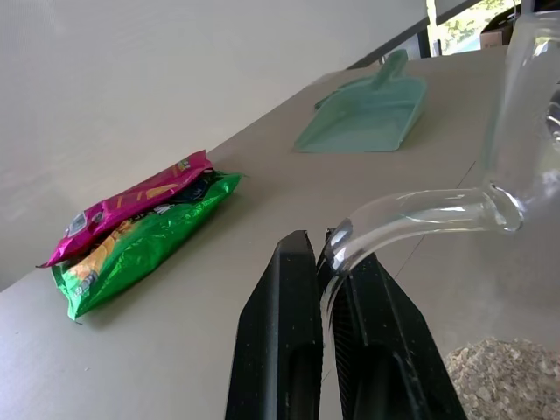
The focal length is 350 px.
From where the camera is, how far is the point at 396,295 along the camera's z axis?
6.9 centimetres

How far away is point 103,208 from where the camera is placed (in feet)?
1.216

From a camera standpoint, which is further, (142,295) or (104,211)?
(104,211)

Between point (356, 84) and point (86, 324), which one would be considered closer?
point (86, 324)

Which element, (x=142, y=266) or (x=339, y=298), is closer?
(x=339, y=298)

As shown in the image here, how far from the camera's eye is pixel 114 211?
1.167 ft

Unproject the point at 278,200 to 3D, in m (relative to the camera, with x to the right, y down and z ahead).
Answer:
(-0.002, -0.011, 0.341)

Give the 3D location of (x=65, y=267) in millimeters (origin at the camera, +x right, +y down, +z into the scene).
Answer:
(-221, 57, 349)

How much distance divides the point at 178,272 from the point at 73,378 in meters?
0.104

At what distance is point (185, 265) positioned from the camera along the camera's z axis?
301 millimetres

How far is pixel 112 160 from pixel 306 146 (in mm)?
352

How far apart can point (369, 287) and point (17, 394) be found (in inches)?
11.23

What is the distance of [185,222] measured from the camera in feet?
1.074

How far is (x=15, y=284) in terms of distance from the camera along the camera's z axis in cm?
37.6

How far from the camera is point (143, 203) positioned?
13.96 inches

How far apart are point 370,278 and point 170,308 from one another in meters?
0.224

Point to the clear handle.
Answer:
(420, 215)

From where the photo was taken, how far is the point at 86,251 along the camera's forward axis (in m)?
0.360
